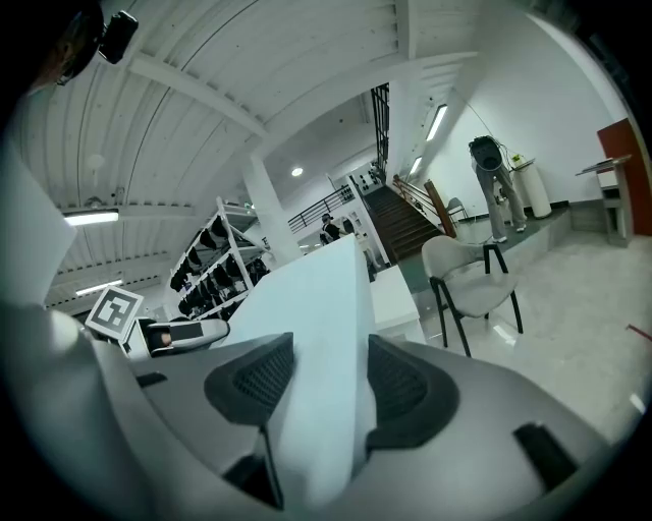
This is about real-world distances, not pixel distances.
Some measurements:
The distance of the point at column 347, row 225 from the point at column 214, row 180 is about 10 feet.
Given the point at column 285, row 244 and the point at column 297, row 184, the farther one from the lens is the point at column 297, row 184.
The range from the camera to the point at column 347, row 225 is 13 feet.
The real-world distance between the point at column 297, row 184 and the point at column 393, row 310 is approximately 27 feet.
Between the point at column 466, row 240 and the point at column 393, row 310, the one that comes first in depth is the point at column 393, row 310.
